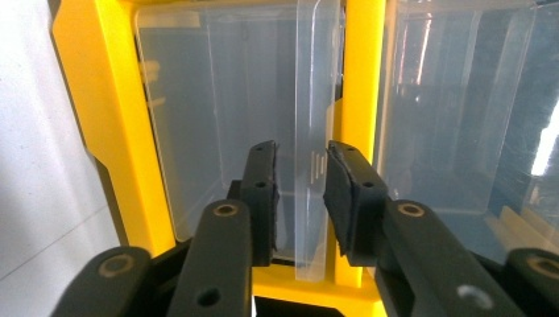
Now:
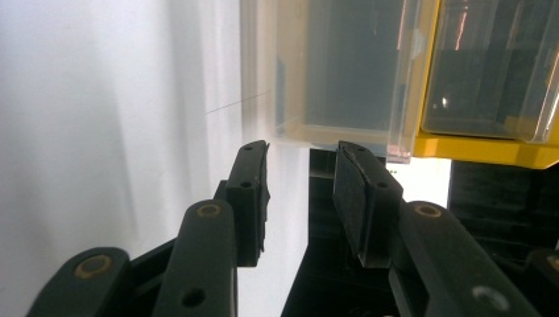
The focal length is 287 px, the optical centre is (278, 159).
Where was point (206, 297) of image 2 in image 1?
on the gripper
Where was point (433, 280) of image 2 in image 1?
on the gripper
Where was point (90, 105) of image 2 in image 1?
out of view
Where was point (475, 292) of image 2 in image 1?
on the gripper
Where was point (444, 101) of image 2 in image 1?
hidden
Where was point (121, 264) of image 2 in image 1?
on the gripper
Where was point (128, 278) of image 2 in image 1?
on the gripper
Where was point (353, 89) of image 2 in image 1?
hidden
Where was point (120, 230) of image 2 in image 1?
out of view
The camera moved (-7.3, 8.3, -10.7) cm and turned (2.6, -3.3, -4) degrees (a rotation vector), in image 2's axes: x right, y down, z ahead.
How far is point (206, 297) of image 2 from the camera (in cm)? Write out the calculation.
In image 1: it moves with the camera, so can't triangulate
Depth by eye ≈ 4.8 cm
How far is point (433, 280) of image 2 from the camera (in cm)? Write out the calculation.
In image 1: it moves with the camera, so can't triangulate
Depth by eye ≈ 5.2 cm
